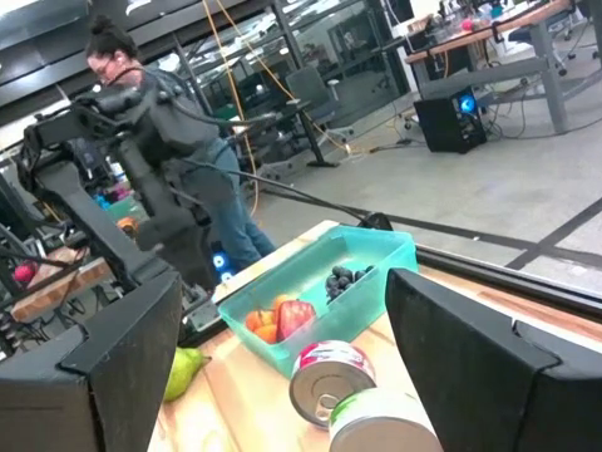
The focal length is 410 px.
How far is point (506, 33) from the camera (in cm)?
288.6
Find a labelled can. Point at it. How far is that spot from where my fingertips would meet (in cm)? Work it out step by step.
Where the fingertips would meet: pixel (293, 292), depth ≈ 10.9 cm
Labelled can: pixel (332, 371), depth ≈ 37.9 cm
Forward = object depth - fingertip depth = 37.9 - 10.9 = 27.0 cm
Right of the fingertips ≈ 6.3 cm
Down from the fingertips ≈ 11.9 cm
Straight-line distance = √(forward² + right² + down²) = √(27.0² + 6.3² + 11.9²) = 30.2 cm
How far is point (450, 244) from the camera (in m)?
2.21
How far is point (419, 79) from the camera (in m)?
3.59
